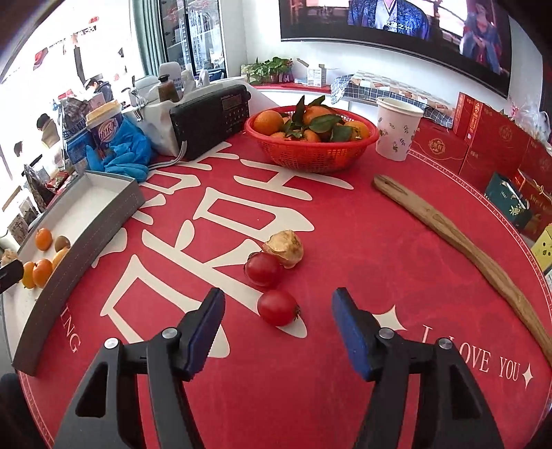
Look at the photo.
- Compared with point (143, 122), is point (163, 252) farther from the camera? Reply YES or NO.
- NO
- Compared with point (268, 264), is point (115, 340) farther from the camera? Reply YES or NO.
- NO
- Compared with point (362, 151), is point (315, 390) farther from the camera? Reply YES or NO.
- NO
